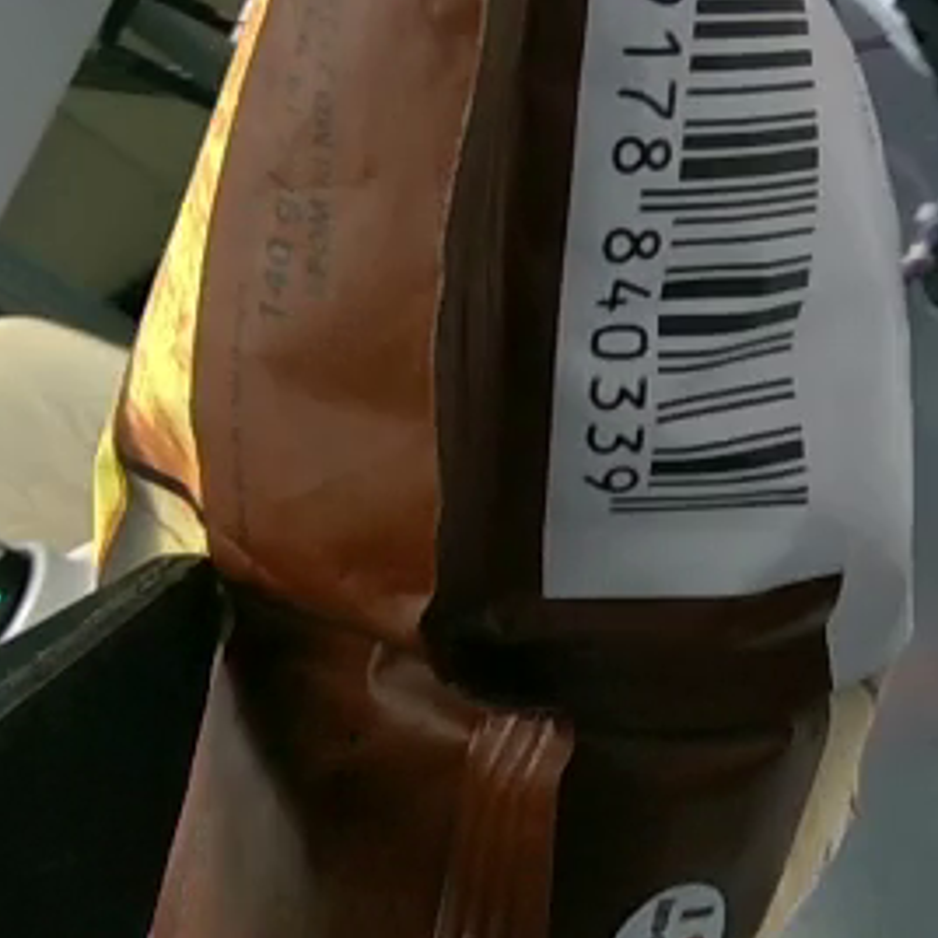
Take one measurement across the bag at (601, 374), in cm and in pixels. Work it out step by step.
True size ≈ 7.8 cm
Edge pixels: (131, 374), (904, 374)
Size in the image = 904 - 131 = 773 px
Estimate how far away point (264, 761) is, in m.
0.131
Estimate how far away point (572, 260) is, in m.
0.117
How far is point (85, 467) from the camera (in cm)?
179.7
